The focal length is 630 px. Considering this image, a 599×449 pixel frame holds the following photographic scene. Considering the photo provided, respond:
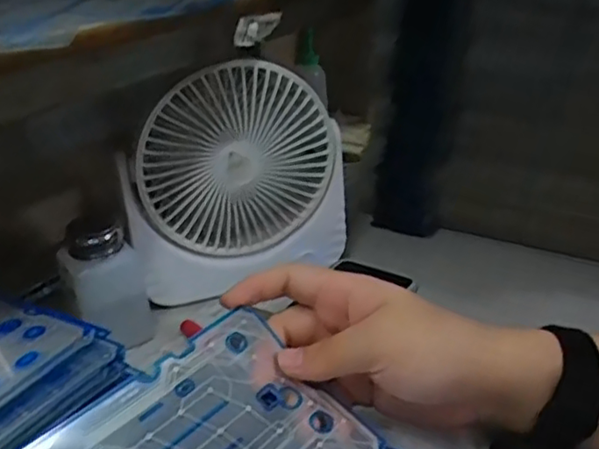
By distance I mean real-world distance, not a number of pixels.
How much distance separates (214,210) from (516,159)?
0.280m

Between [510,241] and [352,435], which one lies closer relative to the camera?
[352,435]

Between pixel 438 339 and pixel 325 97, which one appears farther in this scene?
pixel 325 97

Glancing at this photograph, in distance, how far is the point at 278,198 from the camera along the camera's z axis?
54.5 centimetres

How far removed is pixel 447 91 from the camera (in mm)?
565

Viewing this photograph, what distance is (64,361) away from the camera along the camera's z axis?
0.355 m

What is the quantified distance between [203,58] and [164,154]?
9.1cm

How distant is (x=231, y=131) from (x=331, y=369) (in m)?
0.239

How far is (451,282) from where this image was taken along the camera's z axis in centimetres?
56.2

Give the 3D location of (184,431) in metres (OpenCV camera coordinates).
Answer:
(-0.055, 0.099, 0.302)

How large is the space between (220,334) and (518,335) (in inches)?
6.17

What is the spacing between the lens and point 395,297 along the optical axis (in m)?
0.328

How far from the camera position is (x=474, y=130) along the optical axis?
58.1cm

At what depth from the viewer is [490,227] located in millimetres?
629

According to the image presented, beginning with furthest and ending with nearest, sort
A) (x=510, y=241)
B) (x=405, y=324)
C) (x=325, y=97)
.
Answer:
1. (x=325, y=97)
2. (x=510, y=241)
3. (x=405, y=324)

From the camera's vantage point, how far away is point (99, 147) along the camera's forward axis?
727mm

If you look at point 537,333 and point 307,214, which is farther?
point 307,214

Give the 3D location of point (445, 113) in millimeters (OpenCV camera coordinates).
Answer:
(134, -102, 582)

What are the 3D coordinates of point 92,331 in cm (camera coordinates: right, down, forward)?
(-12.3, 6.3, 37.6)

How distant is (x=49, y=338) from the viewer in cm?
37.2

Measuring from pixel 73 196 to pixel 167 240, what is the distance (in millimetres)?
235

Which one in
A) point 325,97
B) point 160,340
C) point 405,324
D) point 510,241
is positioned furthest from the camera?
point 325,97

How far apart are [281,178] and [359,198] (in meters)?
0.168
